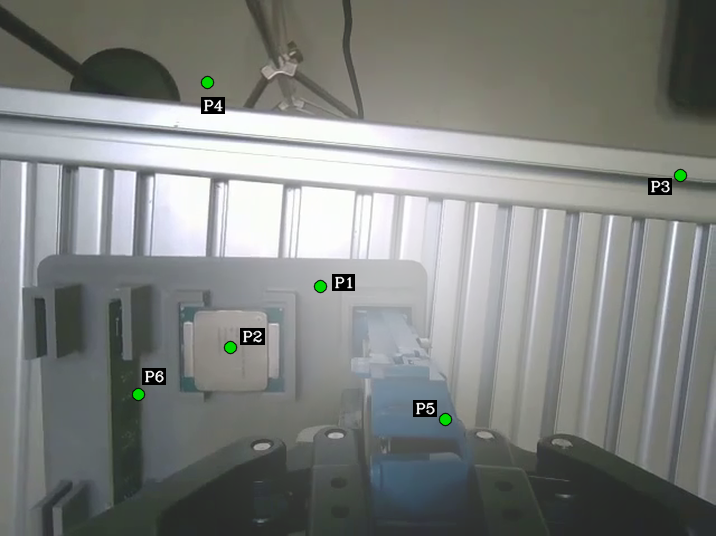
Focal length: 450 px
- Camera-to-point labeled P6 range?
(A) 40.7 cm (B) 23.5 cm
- B
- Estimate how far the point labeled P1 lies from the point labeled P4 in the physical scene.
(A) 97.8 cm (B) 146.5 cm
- A
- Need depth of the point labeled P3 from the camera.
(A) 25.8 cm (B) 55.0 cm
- A
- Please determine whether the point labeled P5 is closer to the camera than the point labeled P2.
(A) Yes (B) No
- A
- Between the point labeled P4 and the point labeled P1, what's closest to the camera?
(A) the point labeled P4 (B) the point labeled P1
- B
